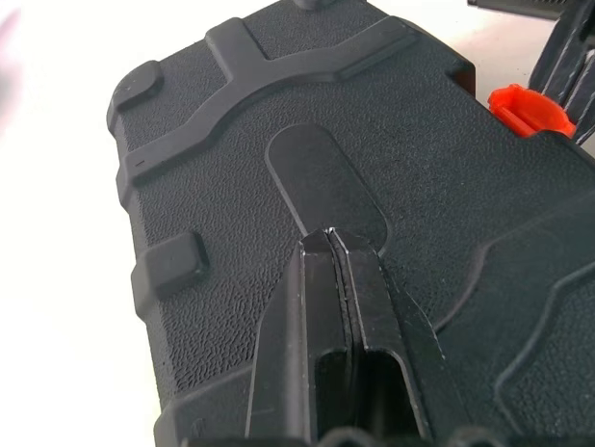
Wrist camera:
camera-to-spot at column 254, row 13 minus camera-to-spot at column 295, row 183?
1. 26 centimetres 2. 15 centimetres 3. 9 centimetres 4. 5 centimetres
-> 4
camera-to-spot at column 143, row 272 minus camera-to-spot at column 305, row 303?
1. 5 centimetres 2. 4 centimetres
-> 1
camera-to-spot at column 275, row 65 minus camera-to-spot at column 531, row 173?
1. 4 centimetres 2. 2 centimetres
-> 1
